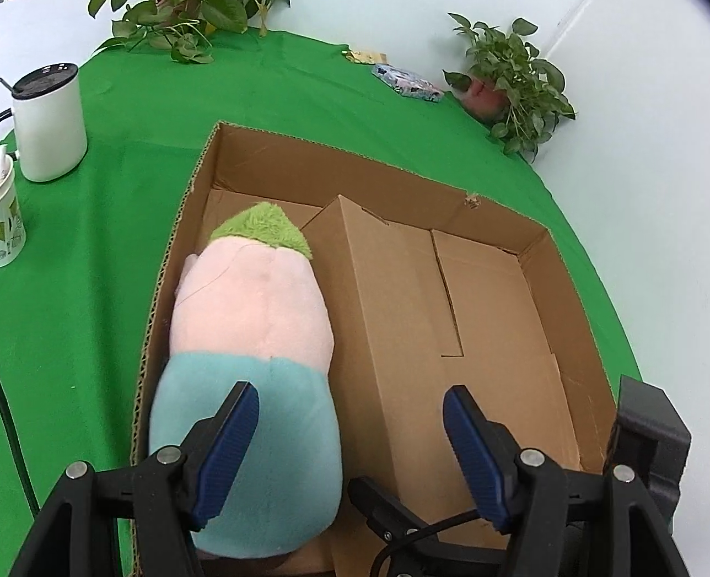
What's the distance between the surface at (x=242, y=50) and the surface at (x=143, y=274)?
It's about 64.6 centimeters.
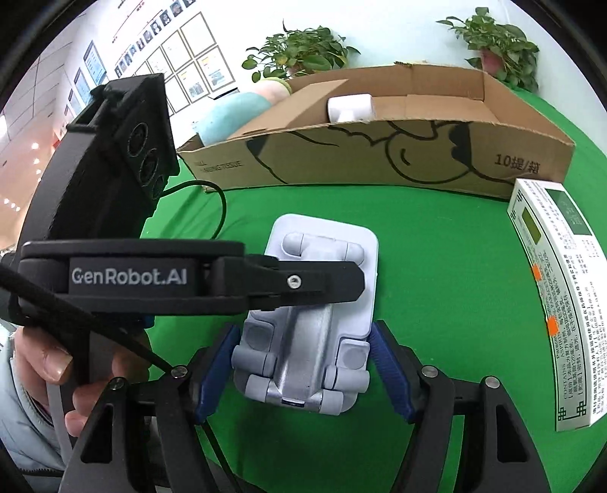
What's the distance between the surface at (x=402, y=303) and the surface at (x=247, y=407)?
It's about 12.1 centimeters.
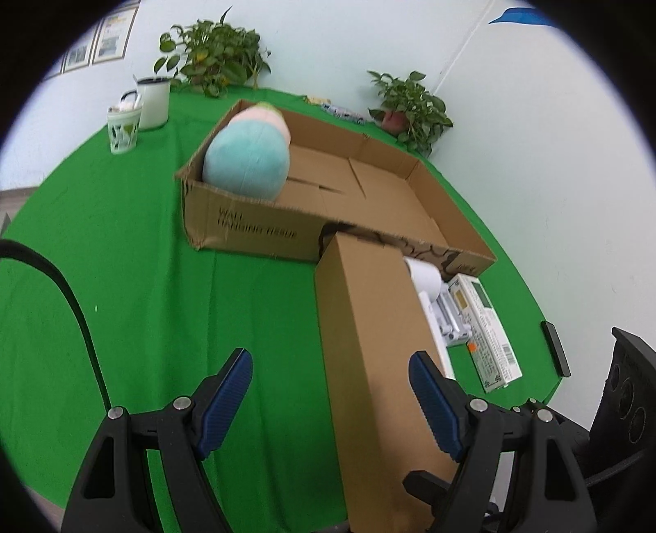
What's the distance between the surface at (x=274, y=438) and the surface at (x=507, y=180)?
It's about 103.6 centimeters.
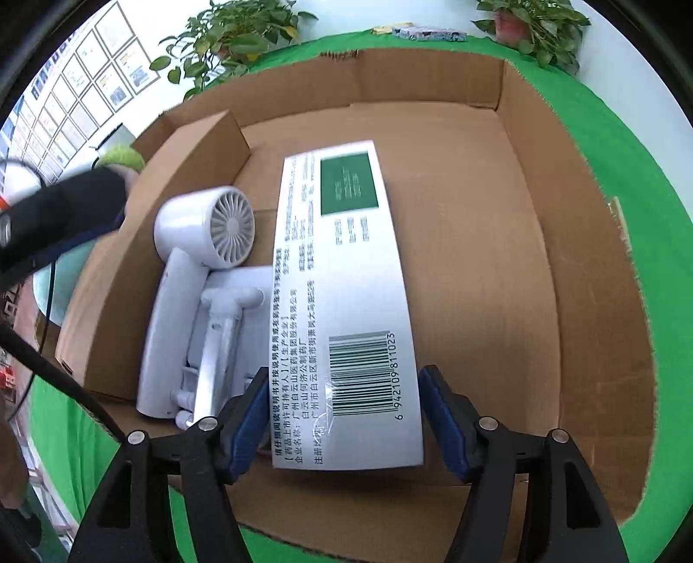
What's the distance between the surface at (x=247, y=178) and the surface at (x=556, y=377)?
It's about 30.2 centimeters.
